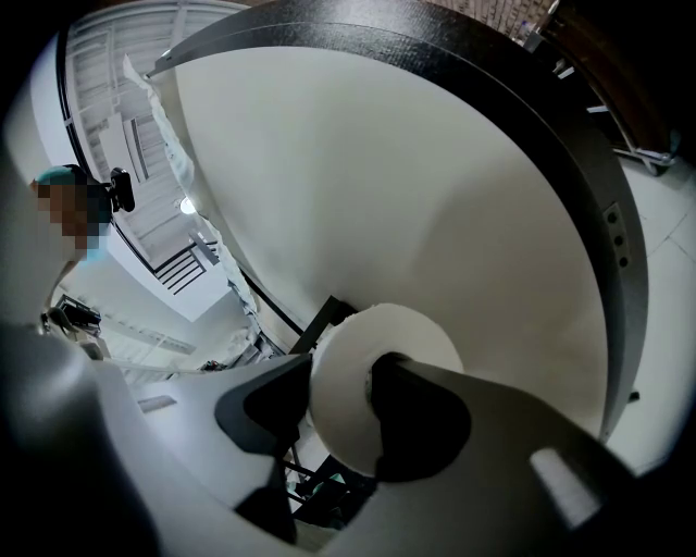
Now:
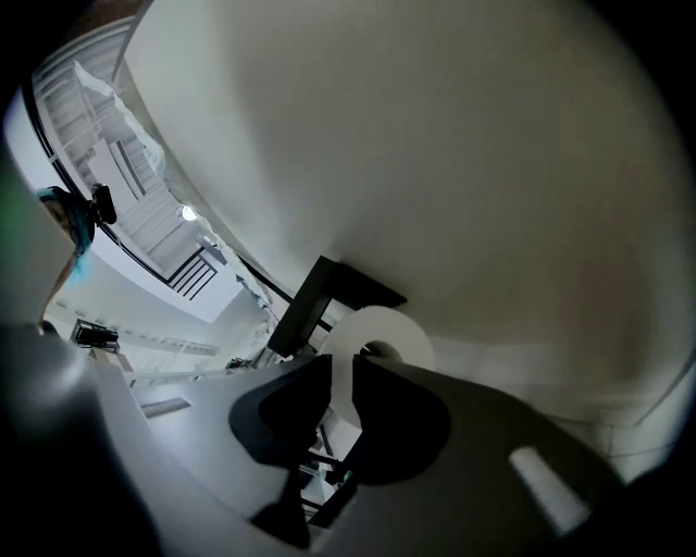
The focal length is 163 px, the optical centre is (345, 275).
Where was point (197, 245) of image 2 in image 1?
[189, 240]
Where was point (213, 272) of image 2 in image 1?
[201, 270]
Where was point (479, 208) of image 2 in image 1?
[422, 300]
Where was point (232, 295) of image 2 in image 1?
[217, 296]
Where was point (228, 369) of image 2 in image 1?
[203, 370]
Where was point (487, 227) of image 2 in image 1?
[427, 308]
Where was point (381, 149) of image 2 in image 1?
[380, 266]
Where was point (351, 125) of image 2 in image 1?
[368, 251]
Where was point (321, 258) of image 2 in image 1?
[329, 297]
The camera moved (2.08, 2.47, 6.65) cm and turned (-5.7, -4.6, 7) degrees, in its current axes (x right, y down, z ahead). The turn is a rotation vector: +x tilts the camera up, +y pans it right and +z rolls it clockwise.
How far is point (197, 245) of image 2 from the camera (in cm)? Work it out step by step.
In image 1: (189, 240)
Lens distortion: too large to triangulate
Depth ≈ 283.1 cm
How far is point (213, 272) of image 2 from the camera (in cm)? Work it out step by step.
In image 1: (201, 270)
Lens distortion: too large to triangulate
Depth ≈ 265.0 cm
